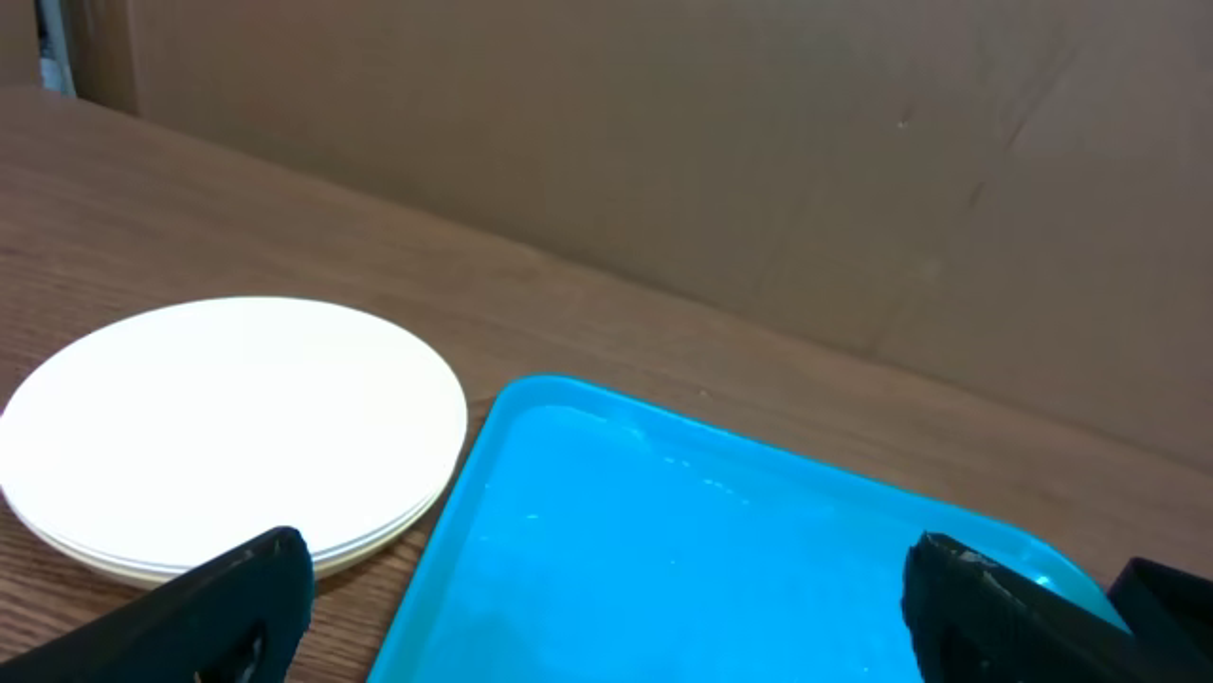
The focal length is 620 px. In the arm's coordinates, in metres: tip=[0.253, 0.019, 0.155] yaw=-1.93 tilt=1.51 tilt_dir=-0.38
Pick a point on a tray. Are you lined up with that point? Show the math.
Tray: at (654, 551)
Spot straight below the gripper: below the image
Gap right in the image ~ 0.081 m
Gap up in the image ~ 0.157 m
Image right, in the arm's axes = (cos(yaw), sin(yaw)) = (cos(-1.93), sin(-1.93)) = (-0.352, -0.936)
Image up, in the arm's axes = (-sin(yaw), cos(yaw)) = (0.936, -0.352)
Move = gap right * image right + gap up * image up = 0.081 * (-0.352, -0.936) + 0.157 * (0.936, -0.352) = (0.118, -0.131) m
New position = tip + move = (0.253, 0.019) + (0.118, -0.131) = (0.371, -0.112) m
Distance to move = sqrt(0.118**2 + (-0.131)**2) = 0.176 m
Lined up (within 0.02 m)? 0.176 >= 0.02, so no
